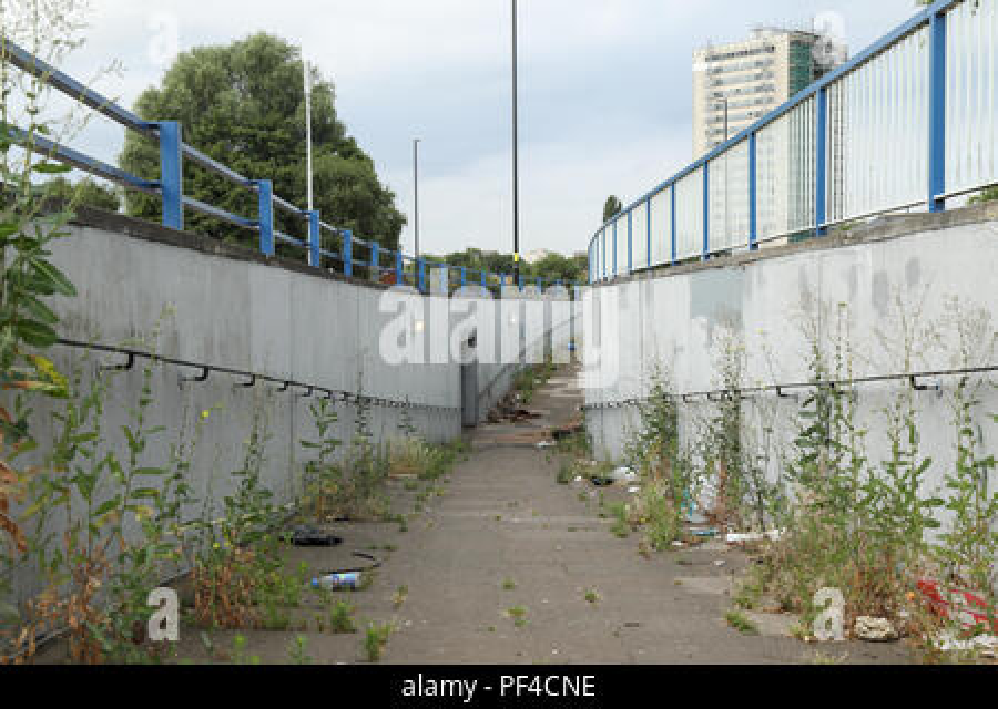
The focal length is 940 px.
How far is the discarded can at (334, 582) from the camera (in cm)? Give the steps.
Endpoints: (312, 581), (363, 580)
Physical span ~ 33.7 cm
Span in pixels = sqrt((363 - 312)**2 + (581 - 580)**2) = 51 px
Depth = focal length * physical span / span in pixels = 940 * 33.7 / 51 = 621.1 cm
